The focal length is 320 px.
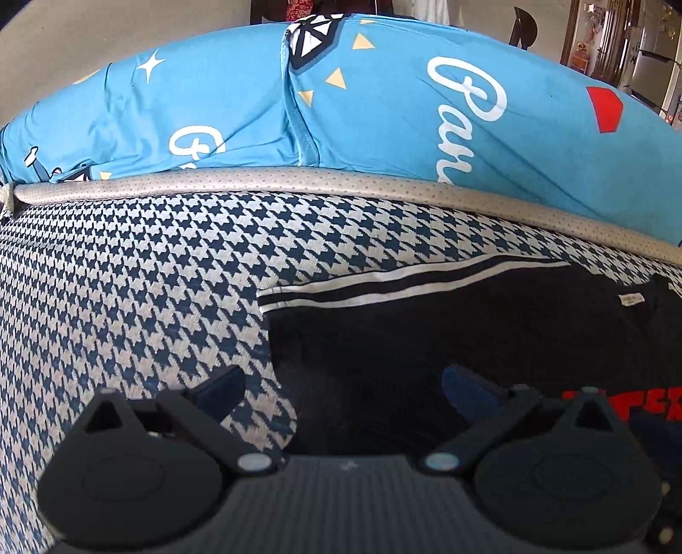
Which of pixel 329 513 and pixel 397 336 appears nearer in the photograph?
pixel 329 513

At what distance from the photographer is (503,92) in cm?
23.5

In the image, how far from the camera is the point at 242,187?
0.990 ft

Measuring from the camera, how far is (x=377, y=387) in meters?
0.17

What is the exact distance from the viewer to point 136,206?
0.968 feet

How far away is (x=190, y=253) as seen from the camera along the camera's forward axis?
9.95 inches

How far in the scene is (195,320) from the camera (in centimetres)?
21.5

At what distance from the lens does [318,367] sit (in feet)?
0.55

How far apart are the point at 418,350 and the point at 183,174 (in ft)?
1.02

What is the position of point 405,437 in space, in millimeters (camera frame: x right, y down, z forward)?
(31, 78, 159)

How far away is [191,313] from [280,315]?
83mm

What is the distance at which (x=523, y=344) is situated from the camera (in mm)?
193

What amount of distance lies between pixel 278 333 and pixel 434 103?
0.25 metres

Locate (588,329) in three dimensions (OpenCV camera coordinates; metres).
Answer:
(0.188, 0.028, 0.195)

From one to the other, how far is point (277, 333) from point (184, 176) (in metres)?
0.25

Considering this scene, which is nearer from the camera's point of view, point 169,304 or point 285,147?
point 169,304

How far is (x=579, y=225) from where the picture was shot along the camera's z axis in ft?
0.90

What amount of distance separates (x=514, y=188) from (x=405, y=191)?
0.12 meters

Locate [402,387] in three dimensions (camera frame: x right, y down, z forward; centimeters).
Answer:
(3.1, 5.3, 17.5)

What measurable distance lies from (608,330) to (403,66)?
0.29 m

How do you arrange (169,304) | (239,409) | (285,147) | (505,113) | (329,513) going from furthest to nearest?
(285,147)
(505,113)
(169,304)
(239,409)
(329,513)

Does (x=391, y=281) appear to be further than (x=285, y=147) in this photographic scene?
No

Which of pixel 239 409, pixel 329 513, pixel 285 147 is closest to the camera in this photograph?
pixel 329 513
